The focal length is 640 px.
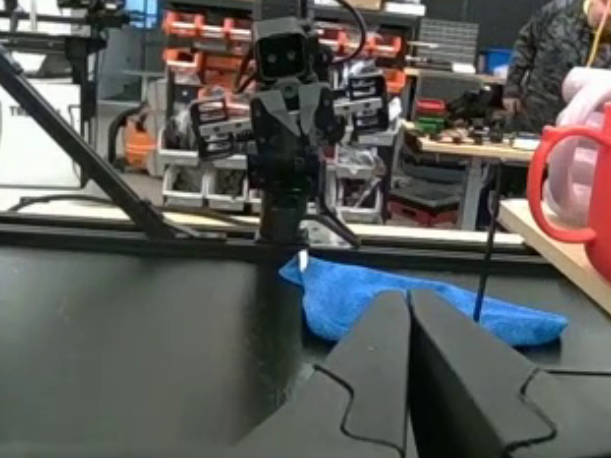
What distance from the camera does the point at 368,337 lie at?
0.08 meters

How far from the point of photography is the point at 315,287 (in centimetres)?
65.8

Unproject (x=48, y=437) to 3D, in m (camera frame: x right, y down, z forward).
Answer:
(-0.166, 0.134, 0.423)

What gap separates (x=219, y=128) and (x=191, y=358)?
0.21 meters

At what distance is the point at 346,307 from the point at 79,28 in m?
3.27

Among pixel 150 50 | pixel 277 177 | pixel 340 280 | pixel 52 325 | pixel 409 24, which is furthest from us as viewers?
pixel 150 50

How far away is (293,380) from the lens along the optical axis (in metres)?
0.51

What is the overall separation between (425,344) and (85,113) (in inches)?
142.18

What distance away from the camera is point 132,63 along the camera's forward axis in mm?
3631

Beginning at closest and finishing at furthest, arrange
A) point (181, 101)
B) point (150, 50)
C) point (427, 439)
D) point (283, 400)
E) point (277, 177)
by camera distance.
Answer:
point (427, 439) < point (283, 400) < point (277, 177) < point (181, 101) < point (150, 50)

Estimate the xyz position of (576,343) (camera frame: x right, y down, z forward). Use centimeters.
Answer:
(26.5, 11.1, 60.7)

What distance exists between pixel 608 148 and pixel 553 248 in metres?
0.10

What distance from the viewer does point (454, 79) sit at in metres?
3.24

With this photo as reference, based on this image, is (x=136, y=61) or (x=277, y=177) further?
(x=136, y=61)

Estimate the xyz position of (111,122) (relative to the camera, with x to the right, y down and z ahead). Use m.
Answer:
(-1.051, -0.580, 3.484)

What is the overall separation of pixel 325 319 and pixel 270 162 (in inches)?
8.67

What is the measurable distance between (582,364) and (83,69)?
3322 millimetres

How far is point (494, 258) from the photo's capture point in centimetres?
81.3

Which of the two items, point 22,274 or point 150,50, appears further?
point 150,50

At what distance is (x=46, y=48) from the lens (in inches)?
130.91

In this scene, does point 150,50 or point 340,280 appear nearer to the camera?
point 340,280

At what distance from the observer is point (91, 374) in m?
0.50

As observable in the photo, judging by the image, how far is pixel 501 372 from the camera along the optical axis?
0.07 metres
